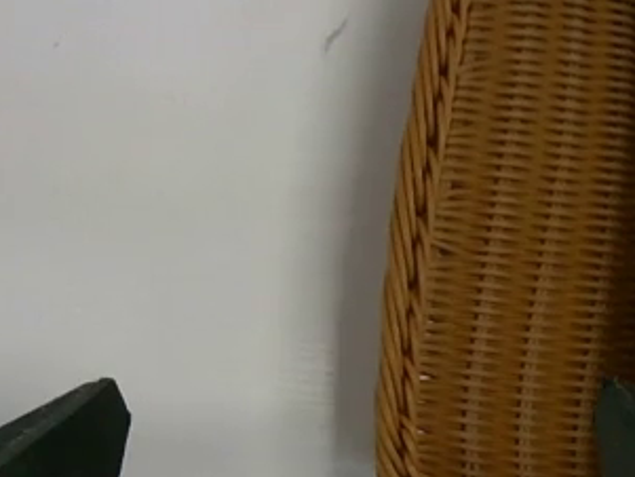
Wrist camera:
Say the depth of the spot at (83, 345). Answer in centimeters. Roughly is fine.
36 centimetres

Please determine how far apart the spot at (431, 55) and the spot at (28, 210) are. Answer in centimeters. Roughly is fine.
18 centimetres

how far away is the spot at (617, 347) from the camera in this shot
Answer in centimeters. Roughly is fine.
37 centimetres

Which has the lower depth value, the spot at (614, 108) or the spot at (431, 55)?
the spot at (431, 55)

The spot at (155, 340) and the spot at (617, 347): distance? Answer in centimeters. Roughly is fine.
21 centimetres

